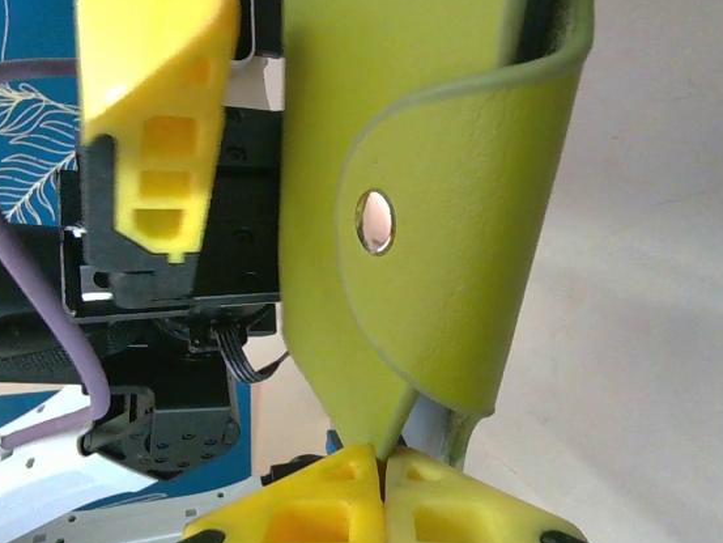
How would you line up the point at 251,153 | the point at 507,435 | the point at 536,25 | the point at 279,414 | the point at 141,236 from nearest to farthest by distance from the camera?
the point at 536,25 < the point at 141,236 < the point at 251,153 < the point at 507,435 < the point at 279,414

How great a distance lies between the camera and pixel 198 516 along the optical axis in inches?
16.09

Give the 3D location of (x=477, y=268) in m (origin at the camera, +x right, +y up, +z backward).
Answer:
(0.016, 0.000, -0.068)

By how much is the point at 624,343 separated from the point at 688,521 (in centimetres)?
8.5

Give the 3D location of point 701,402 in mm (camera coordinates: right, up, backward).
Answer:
(149, -57, -218)

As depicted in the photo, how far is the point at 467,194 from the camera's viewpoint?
0.217ft

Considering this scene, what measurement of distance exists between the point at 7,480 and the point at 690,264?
0.359 metres

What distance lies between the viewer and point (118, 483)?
281 millimetres

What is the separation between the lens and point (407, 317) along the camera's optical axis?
0.256ft

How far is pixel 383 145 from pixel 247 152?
9.9 centimetres

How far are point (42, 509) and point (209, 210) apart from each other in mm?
244

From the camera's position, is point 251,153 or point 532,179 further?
point 251,153

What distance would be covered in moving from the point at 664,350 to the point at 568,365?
0.069 meters

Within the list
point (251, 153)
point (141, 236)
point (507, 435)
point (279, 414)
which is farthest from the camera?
point (279, 414)

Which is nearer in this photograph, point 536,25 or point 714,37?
point 536,25

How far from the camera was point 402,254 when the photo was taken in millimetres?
77

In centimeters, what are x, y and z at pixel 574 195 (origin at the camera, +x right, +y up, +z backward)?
(12.3, 4.4, -29.3)

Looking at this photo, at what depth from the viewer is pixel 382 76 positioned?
0.085m

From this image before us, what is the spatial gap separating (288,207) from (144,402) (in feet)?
0.529

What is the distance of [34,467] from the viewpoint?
0.270 m

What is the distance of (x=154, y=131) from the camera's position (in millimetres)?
101

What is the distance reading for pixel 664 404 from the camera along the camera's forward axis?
0.236 m

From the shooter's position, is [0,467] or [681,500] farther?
[0,467]
